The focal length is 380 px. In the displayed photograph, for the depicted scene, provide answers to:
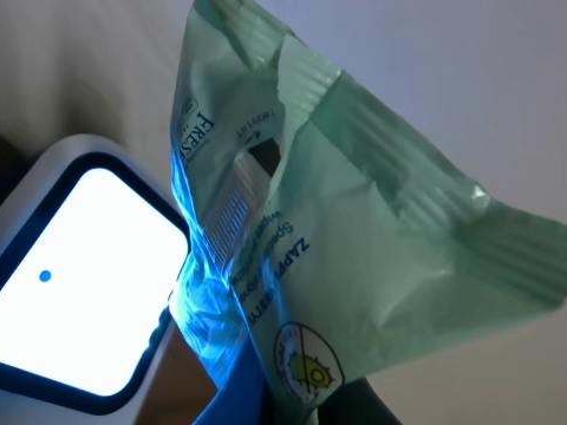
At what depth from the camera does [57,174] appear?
13.7 centimetres

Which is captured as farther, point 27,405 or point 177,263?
point 177,263

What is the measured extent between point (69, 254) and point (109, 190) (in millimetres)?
30

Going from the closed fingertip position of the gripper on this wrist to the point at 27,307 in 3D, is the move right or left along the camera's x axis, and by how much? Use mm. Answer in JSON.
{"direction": "left", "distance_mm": 85}

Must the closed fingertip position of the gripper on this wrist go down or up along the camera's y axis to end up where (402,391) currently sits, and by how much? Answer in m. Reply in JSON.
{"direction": "down", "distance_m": 0.196}

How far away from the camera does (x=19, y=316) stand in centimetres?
12.4

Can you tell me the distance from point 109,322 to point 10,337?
0.035 m

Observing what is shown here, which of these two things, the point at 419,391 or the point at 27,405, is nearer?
the point at 27,405

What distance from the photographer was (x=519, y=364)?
441 millimetres

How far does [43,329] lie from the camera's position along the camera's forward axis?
0.426 feet

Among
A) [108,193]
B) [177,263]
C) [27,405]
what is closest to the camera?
[27,405]

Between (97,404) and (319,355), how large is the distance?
0.392ft

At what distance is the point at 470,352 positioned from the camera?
0.417 m

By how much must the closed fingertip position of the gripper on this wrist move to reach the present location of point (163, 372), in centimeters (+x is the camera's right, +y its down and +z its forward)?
(-8.5, 7.7, 17.3)

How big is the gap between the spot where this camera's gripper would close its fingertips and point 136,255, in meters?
0.095

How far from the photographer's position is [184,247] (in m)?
0.187

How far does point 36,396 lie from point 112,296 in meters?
0.040

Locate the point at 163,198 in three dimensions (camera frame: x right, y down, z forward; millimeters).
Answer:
(-56, -6, 180)

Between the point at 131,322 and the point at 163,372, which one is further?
the point at 163,372

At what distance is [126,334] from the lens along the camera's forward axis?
15.7 centimetres

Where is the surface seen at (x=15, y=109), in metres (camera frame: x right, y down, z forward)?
(-0.141, -0.055, 0.202)

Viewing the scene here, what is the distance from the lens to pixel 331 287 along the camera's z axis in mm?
66

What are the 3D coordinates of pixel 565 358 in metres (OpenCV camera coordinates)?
(0.322, 0.167, 0.431)

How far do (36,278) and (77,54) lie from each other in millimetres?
115

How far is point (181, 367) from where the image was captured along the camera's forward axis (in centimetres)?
28.5

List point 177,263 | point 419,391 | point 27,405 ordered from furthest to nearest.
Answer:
point 419,391
point 177,263
point 27,405

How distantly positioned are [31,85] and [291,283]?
0.638 feet
